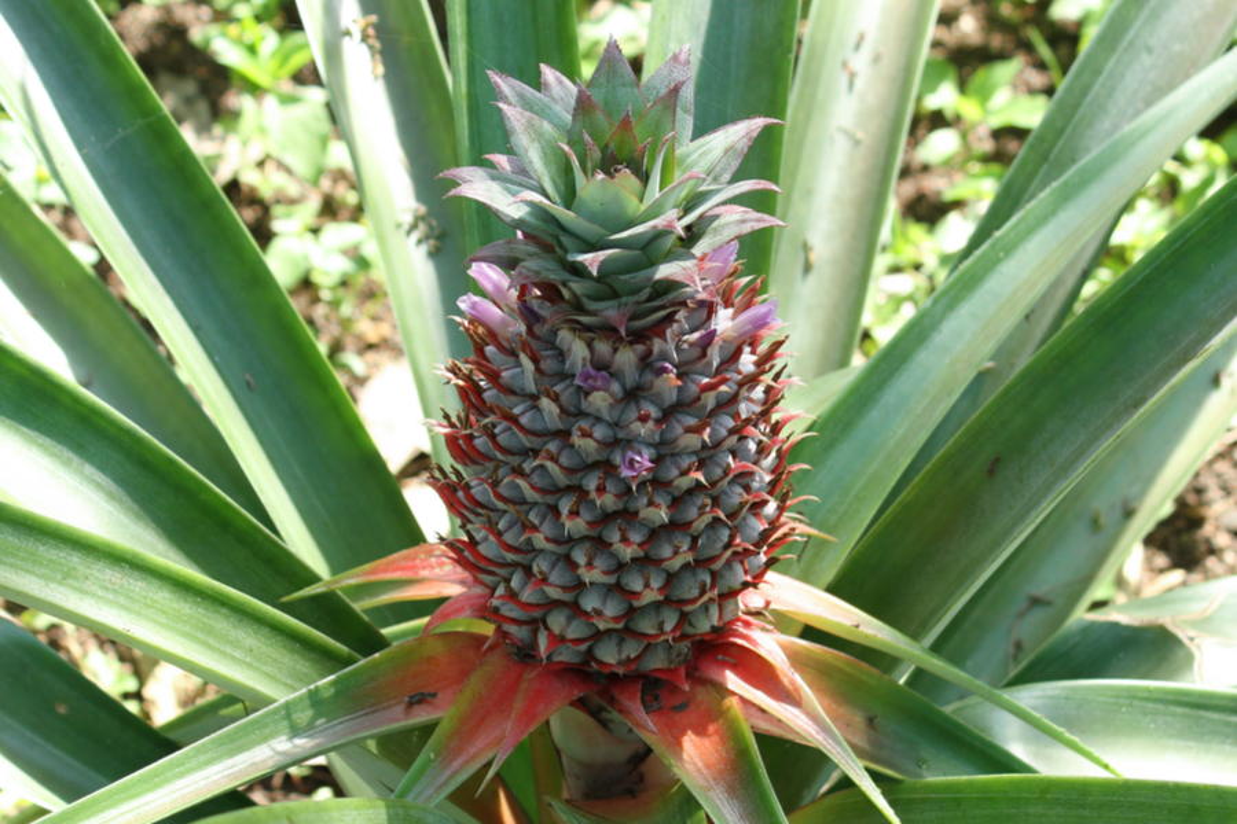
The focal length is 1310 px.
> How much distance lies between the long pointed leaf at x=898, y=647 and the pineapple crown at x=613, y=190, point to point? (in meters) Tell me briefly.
Around 0.143 m.
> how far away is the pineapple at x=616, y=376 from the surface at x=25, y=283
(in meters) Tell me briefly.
Approximately 0.207 m.
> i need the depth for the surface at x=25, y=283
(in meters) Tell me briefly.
That's 0.410 m.
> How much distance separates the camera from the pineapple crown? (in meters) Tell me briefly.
That's 0.303 m.
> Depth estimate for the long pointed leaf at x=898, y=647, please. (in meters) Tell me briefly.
Its depth is about 0.346 m.
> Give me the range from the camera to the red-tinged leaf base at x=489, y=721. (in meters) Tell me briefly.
Looks like 0.341 m.
